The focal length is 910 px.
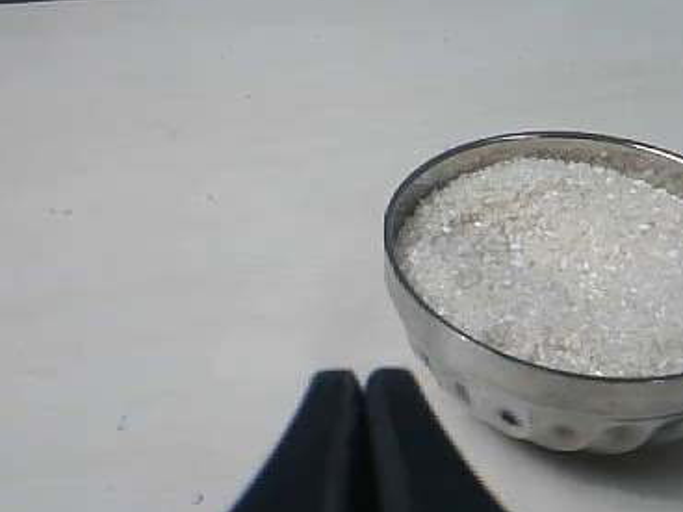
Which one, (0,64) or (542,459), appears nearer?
(542,459)

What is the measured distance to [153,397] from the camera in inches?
13.80

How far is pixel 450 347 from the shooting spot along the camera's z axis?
0.282 m

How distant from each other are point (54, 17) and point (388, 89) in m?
0.252

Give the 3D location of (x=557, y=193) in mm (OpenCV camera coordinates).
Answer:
(85, -24, 357)

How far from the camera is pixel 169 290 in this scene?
15.72 inches

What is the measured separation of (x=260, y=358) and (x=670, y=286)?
0.156m

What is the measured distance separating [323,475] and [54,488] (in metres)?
0.256

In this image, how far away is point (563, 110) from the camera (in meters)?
0.514

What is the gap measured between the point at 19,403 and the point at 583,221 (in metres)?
0.223

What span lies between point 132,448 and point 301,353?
74mm

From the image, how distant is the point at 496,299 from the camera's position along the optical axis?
0.994 ft

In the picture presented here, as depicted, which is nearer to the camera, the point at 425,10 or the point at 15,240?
the point at 15,240

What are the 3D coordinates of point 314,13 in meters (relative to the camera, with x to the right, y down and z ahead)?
(-0.019, -0.168, 0.625)

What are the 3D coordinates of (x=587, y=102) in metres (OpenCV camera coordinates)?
(0.142, -0.088, 0.521)

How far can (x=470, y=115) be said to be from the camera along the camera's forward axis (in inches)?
20.16

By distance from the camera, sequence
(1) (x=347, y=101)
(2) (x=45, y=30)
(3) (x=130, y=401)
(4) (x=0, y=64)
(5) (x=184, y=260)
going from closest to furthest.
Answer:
(3) (x=130, y=401)
(5) (x=184, y=260)
(1) (x=347, y=101)
(4) (x=0, y=64)
(2) (x=45, y=30)

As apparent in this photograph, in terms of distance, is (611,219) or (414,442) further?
(611,219)

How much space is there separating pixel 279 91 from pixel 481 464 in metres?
0.286

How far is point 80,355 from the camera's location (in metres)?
0.369

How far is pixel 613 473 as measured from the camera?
0.319 metres

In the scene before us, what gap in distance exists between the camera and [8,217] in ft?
1.453

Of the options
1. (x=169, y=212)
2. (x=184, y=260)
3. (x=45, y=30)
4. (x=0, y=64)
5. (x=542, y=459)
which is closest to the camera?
(x=542, y=459)
